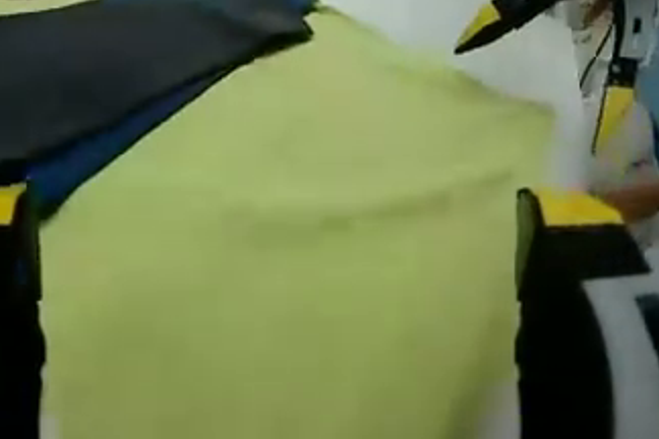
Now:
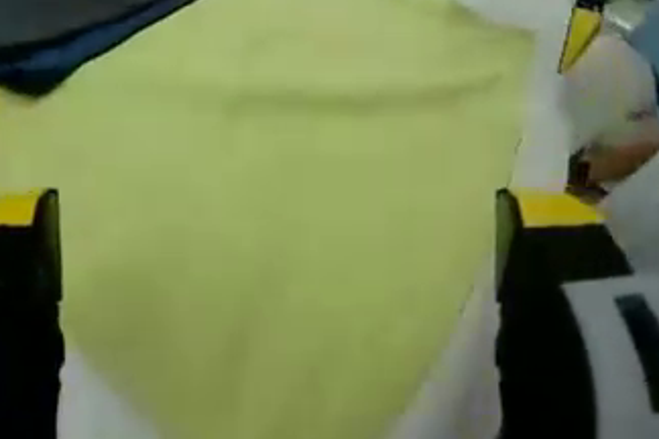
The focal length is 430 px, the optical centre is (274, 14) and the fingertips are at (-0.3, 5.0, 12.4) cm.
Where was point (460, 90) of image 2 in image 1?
[476, 182]
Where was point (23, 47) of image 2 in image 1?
[11, 164]
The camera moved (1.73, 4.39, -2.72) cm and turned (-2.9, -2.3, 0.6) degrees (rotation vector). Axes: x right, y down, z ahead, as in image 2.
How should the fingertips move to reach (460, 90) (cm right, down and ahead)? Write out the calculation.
Match in image 1: (476, 182)
Lens distortion: too large to triangulate
Depth ≈ 25.4 cm
Right of the camera ≈ 11.9 cm
Down from the camera ≈ 4.9 cm
Offset = (right, down, depth) − fingertips = (11.9, 4.9, 25.4) − (-0.3, 5.0, 12.4) = (12.2, -0.1, 13.0) cm
If I closed now, would that point be between the fingertips? no
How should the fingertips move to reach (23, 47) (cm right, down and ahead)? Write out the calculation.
Match in image 1: (11, 164)
Lens distortion: too large to triangulate
Depth ≈ 19.4 cm
Right of the camera ≈ -12.9 cm
Down from the camera ≈ 1.7 cm
Offset = (right, down, depth) − fingertips = (-12.9, 1.7, 19.4) − (-0.3, 5.0, 12.4) = (-12.6, -3.3, 7.0) cm
If I closed now, would that point be between the fingertips? no
